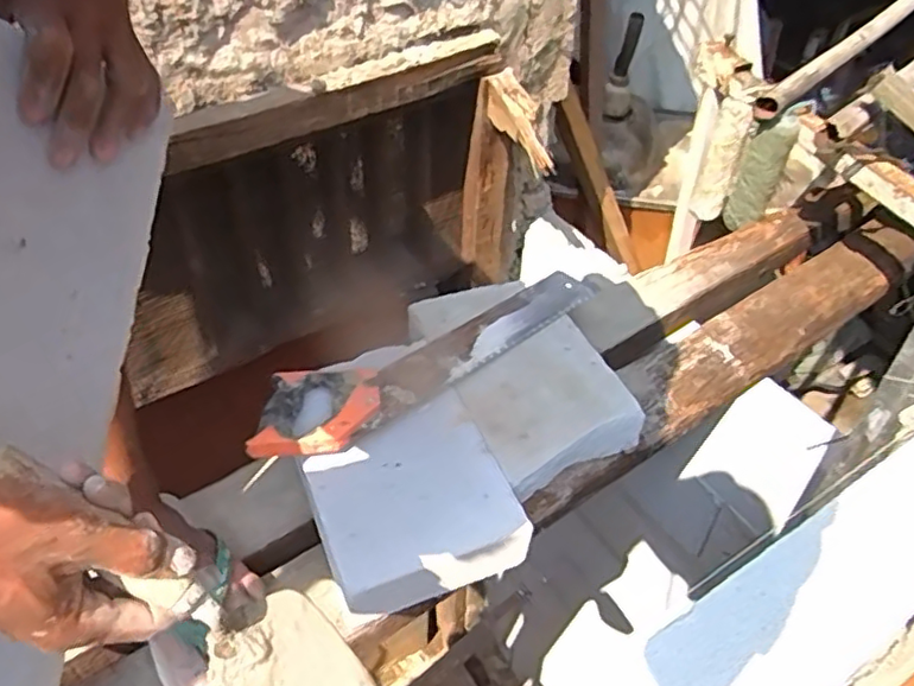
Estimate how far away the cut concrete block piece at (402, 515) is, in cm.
75.1
